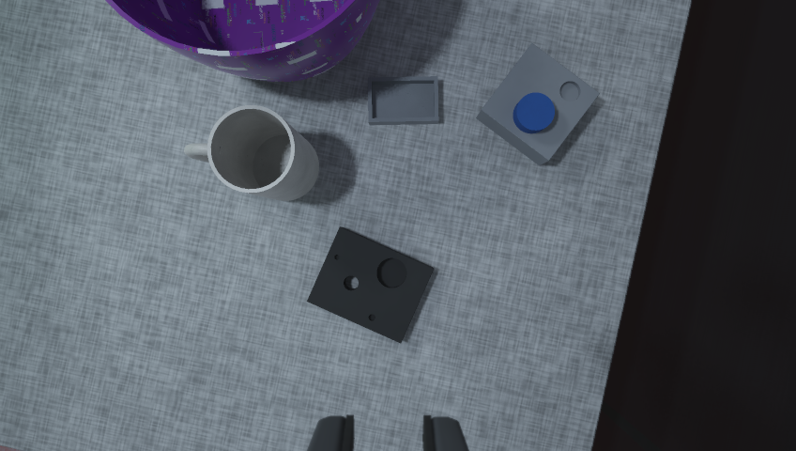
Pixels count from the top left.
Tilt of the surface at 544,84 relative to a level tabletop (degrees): 0
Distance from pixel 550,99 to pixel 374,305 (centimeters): 26
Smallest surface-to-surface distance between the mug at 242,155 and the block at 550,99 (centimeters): 17
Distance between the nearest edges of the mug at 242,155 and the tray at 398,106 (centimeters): 6
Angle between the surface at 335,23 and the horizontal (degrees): 89
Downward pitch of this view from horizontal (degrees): 89
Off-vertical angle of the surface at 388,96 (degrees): 90
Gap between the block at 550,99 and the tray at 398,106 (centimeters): 4
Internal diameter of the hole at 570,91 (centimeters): 2
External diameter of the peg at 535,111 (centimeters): 3
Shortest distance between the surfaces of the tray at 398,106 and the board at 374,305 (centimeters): 11
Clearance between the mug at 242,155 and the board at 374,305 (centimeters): 5
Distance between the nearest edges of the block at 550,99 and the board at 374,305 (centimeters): 15
